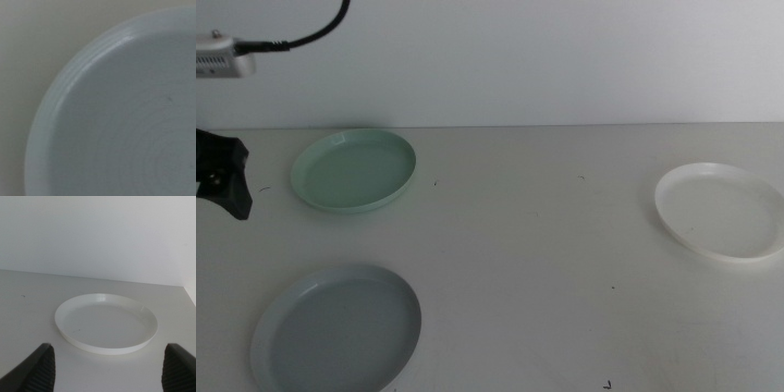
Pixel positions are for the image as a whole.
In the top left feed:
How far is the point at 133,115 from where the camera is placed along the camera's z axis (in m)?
0.293

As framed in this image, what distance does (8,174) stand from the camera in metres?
0.298

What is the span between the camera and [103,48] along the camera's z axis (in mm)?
297

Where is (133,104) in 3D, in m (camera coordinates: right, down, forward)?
(0.019, 0.004, 0.294)

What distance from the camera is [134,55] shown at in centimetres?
30.1

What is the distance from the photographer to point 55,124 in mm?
295

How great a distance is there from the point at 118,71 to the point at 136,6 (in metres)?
0.040

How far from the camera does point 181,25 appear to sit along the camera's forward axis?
0.302 m

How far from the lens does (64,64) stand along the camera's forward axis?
1.001 feet

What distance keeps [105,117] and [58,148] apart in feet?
0.102

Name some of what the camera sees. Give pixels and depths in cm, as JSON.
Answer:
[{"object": "grey-blue bowl", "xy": [191, 166], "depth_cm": 29.1}]

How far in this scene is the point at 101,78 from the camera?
29.8 centimetres

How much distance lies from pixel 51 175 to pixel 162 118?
0.222ft

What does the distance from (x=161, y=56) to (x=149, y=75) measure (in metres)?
0.013

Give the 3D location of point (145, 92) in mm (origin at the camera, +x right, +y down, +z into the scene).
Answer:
(26, -3, 295)
